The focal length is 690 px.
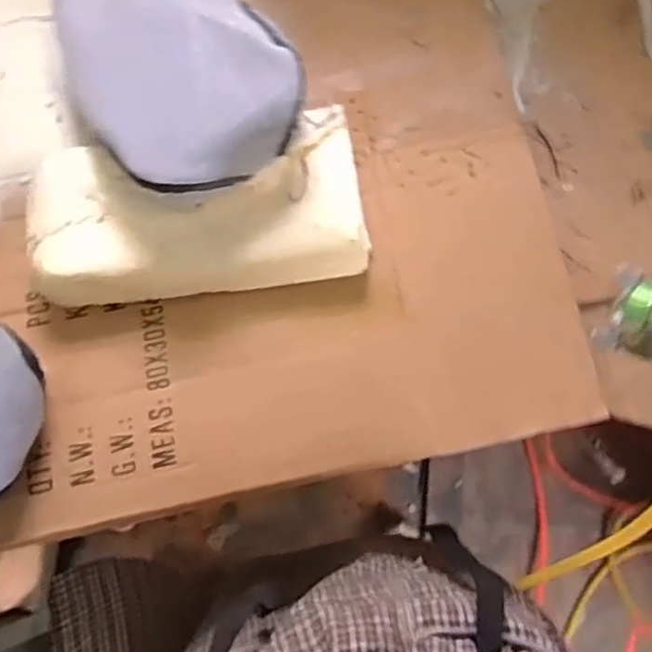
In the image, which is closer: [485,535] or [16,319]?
[16,319]

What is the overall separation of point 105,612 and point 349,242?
0.50 metres

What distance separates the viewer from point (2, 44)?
2.380ft

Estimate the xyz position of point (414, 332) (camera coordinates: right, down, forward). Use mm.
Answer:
(83, 4, 623)

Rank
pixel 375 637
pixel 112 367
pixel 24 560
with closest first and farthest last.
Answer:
pixel 375 637
pixel 112 367
pixel 24 560

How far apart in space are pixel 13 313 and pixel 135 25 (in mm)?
280

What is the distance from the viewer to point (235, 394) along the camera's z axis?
2.059 feet

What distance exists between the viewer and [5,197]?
2.328 feet

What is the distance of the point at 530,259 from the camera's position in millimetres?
604

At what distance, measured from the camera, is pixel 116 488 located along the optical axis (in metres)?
0.61

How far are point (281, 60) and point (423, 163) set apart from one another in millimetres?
173

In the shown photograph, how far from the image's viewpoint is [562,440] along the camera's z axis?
1289mm

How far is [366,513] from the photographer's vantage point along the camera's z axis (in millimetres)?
1324

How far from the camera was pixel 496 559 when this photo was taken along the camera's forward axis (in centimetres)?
126.2

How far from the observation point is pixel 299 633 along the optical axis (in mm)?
490

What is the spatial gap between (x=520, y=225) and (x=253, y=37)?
0.938ft

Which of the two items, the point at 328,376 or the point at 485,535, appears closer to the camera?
the point at 328,376

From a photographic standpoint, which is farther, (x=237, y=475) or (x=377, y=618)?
(x=237, y=475)

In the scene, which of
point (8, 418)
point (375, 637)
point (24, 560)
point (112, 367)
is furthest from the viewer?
point (24, 560)

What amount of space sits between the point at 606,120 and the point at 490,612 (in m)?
0.47

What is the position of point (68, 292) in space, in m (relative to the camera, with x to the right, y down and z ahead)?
(-0.213, -0.032, 0.608)

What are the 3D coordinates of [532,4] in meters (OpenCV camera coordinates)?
(0.220, -0.344, 0.679)

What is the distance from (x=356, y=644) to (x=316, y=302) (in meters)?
0.28
